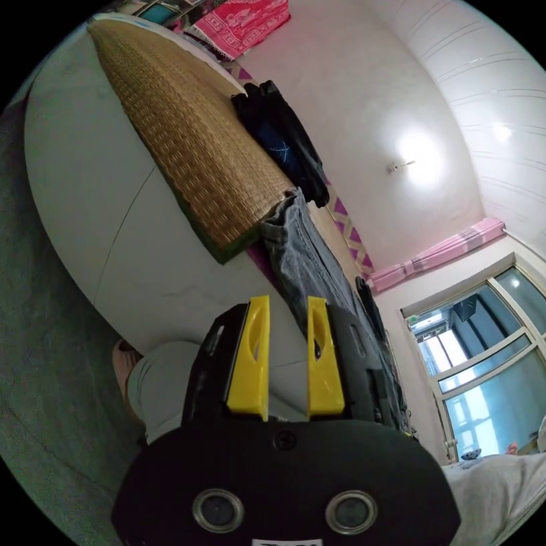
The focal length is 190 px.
### The dark garment at (283, 135): less than 100 centimeters from camera?
[1] Yes [2] No
[1]

### The point at (362, 203) or the point at (396, 321), farther from camera?
[1] the point at (362, 203) [2] the point at (396, 321)
[1]

### Quick one: depth of the point at (383, 239)?
[1] 675 centimeters [2] 202 centimeters [3] 369 centimeters [4] 1234 centimeters
[2]

### Where along the depth axis is the point at (366, 231), counting from the camera?
[1] 311 centimeters [2] 205 centimeters [3] 472 centimeters
[2]

### Can you estimate how far the point at (339, 171) is from the dark garment at (283, 135)?
[1] 85 centimeters [2] 171 centimeters
[2]

### how about the point at (340, 147), is it farther than 110 centimeters from the camera
[1] Yes [2] No
[1]

